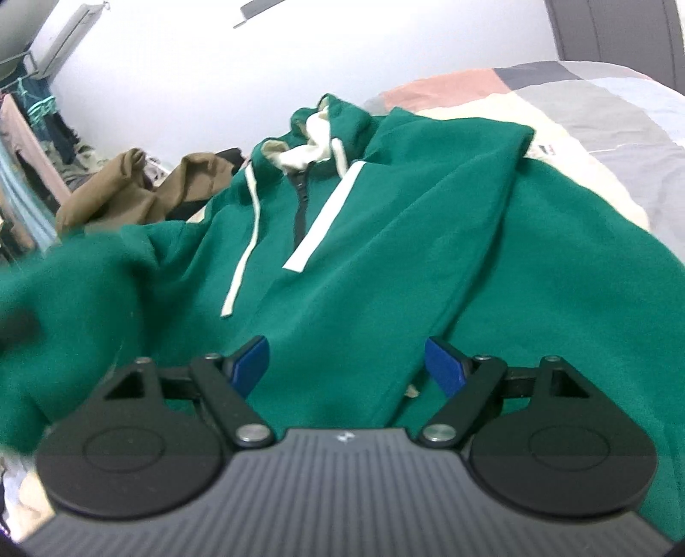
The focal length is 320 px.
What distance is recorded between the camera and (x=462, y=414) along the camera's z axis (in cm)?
6.4

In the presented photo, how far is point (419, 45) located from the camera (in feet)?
4.122

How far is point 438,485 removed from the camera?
42mm

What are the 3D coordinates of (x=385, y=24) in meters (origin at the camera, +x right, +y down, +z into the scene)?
(0.184, -1.164, 1.198)

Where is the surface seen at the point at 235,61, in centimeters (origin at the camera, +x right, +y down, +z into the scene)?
(-57.7, -105.9, 132.3)

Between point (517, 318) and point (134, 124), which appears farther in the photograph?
point (134, 124)

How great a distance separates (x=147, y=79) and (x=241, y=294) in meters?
1.831

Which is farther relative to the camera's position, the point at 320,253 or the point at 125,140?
the point at 125,140

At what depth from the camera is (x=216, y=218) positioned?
448 mm

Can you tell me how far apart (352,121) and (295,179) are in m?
0.121

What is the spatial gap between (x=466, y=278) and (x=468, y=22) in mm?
1622

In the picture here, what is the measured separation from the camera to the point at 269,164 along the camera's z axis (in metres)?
0.451

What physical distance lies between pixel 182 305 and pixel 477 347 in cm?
30.8

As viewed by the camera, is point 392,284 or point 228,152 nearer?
point 392,284

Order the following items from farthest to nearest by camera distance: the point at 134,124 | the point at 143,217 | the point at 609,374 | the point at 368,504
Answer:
the point at 134,124, the point at 143,217, the point at 609,374, the point at 368,504

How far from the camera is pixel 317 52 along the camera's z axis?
1306mm

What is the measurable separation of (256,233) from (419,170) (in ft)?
0.700

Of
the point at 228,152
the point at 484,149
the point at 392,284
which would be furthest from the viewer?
the point at 228,152

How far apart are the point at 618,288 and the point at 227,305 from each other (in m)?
0.325

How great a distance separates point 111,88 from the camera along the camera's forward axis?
1331 mm

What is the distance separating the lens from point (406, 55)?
4.274 feet

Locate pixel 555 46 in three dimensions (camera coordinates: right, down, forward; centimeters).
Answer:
(112.3, -119.3, 112.7)

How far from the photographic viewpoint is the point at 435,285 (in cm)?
20.0
